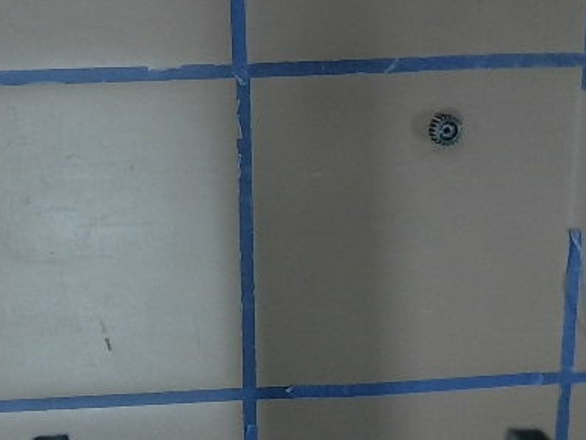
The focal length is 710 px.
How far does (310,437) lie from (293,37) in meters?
0.298

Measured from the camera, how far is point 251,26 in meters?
0.472

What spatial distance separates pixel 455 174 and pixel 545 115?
0.244 feet

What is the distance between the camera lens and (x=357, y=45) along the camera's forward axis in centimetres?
48.4

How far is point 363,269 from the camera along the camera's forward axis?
1.715 ft

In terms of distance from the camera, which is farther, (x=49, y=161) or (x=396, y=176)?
(x=396, y=176)

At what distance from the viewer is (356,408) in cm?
54.8

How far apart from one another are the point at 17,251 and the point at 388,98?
0.923 feet

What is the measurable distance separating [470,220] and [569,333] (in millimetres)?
120

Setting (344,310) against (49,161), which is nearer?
(49,161)

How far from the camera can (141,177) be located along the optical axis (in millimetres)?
486

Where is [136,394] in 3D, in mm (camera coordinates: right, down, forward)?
(-116, 130, 523)

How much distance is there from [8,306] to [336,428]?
0.261m

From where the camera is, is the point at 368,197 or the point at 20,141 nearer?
the point at 20,141

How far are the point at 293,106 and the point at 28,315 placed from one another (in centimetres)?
24.2

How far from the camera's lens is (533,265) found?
0.539 m

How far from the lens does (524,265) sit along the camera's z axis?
1.765 ft

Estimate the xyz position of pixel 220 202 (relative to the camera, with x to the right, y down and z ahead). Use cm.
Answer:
(-5.1, -1.2, 49.7)

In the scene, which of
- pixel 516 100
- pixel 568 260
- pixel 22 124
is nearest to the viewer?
pixel 22 124

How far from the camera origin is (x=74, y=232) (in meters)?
0.489

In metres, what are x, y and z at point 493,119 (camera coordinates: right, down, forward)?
(0.140, -0.070, 0.509)

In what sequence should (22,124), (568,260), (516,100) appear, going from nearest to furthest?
(22,124) < (516,100) < (568,260)

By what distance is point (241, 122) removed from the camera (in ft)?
1.595
